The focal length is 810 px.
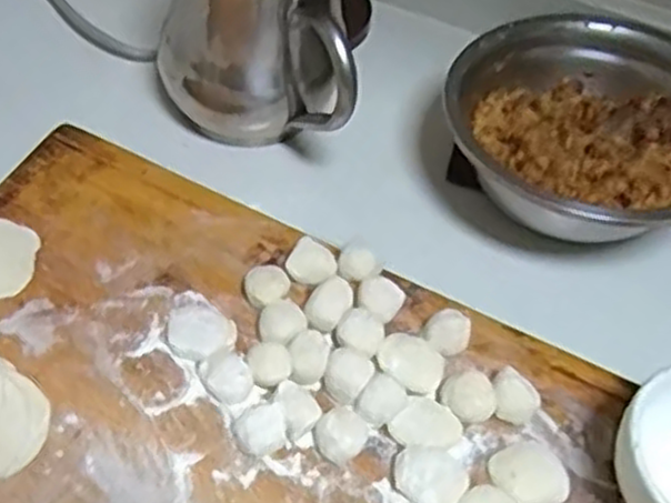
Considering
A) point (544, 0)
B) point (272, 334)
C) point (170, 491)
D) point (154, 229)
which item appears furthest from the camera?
point (544, 0)

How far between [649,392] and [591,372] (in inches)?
2.68

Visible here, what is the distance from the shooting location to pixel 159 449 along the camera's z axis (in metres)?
0.40

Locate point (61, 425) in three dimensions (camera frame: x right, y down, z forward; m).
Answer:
(-0.140, 0.089, 0.394)

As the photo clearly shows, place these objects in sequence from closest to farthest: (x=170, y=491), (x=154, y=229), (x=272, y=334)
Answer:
(x=170, y=491)
(x=272, y=334)
(x=154, y=229)

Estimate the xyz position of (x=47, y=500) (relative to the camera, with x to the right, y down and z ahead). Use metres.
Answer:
(-0.140, 0.121, 0.370)

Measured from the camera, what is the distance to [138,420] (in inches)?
15.95

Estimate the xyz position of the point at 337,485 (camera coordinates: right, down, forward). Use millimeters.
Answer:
(0, 117, 401)

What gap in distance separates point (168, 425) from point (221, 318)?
0.07 meters

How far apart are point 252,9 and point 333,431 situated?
24.9cm

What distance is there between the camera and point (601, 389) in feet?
1.52

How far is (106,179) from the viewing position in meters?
0.49

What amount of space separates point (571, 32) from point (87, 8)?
1.411ft

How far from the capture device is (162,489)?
38.5cm

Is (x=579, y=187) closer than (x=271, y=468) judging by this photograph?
No

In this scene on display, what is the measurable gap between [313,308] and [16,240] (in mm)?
178

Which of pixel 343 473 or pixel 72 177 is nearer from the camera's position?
pixel 343 473

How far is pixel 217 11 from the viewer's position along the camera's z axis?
0.49 m

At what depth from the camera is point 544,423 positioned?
0.44 m

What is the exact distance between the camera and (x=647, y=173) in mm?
510

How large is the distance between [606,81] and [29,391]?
16.86 inches

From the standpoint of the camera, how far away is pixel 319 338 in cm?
43.2

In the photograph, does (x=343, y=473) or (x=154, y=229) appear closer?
(x=343, y=473)
